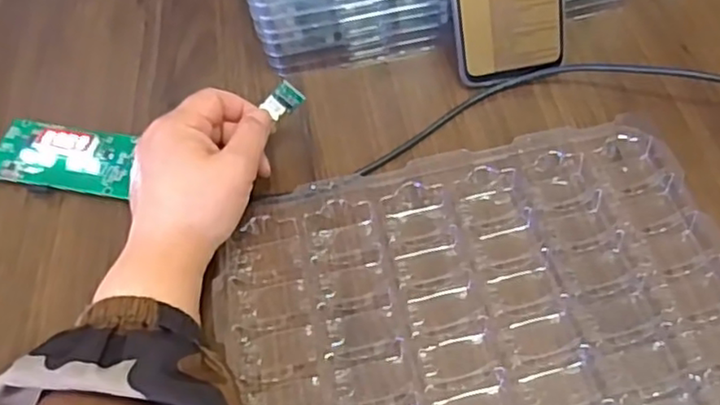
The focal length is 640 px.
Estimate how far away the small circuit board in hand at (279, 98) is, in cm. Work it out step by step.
Opposite edges: (297, 89), (269, 117)
True size ~ 2.5 cm
Apparent size = sqrt((297 - 269)**2 + (117 - 89)**2) = 40 px
Depth = focal length * true size / apparent size = 640 * 2.5 / 40 = 40.0 cm
